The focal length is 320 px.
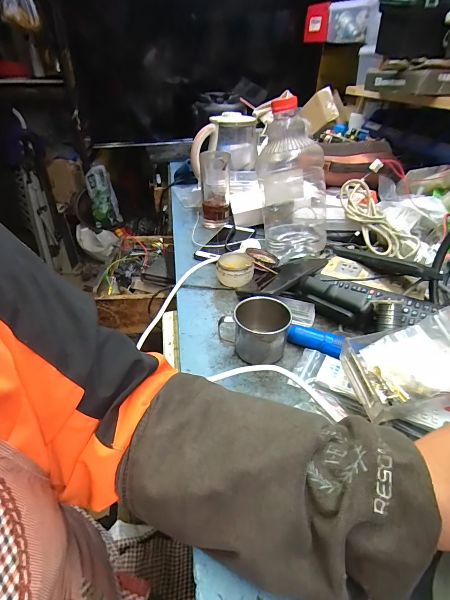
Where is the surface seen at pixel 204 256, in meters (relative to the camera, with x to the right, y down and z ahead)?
(-0.041, -0.085, 0.623)

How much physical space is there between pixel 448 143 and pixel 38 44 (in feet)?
6.311

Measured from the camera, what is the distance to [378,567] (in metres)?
0.182

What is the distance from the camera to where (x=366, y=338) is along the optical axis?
355 mm

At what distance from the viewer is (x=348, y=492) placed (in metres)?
0.189

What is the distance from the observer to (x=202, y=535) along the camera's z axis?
21.7 cm

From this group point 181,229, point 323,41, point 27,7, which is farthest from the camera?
point 27,7

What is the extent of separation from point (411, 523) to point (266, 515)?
0.081 meters

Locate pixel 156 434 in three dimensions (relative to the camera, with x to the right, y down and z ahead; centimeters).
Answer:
(-5.1, 10.0, 23.9)

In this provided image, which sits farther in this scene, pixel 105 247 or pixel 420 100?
pixel 105 247

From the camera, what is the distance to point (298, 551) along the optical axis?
7.82 inches

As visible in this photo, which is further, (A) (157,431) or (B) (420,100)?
(B) (420,100)

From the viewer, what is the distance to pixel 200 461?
0.222 metres

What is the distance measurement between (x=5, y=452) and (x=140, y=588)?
0.916 ft

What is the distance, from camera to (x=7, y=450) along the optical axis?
0.186 meters

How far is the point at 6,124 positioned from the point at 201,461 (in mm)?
1965

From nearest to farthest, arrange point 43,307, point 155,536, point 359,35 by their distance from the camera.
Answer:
point 43,307
point 155,536
point 359,35

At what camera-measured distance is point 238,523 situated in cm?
20.4

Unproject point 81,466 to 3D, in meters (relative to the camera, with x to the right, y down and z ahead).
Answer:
(-0.112, 0.130, 0.249)

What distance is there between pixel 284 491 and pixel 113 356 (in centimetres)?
15.9

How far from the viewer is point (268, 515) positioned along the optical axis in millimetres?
200

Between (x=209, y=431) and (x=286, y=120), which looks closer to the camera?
(x=209, y=431)

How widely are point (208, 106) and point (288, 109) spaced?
0.679m
